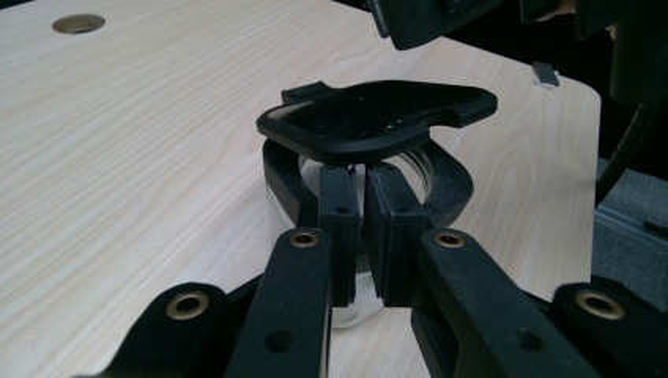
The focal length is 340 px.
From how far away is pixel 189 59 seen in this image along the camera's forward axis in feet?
1.11

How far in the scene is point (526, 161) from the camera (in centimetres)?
28.3

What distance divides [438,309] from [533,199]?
8.86 inches

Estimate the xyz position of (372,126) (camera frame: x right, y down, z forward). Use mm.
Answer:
(15, -24, 129)

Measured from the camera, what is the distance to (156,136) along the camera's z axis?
0.26m

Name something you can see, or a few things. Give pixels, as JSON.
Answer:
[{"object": "small clear jar", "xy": [410, 169]}]

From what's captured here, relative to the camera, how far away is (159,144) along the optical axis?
25.7 cm

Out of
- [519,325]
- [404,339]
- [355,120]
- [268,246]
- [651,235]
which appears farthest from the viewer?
[651,235]

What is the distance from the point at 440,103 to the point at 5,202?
0.859 feet

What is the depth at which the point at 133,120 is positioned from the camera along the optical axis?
271 mm

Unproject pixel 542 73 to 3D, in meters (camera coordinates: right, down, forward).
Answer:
(0.235, -0.131, 0.382)

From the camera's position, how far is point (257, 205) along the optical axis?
0.23 metres

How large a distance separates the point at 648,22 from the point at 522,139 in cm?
16.0

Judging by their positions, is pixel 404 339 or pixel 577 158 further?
pixel 577 158

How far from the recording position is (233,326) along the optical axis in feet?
0.21

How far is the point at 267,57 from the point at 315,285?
0.34 m

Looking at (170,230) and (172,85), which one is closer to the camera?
(170,230)

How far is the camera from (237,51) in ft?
1.17
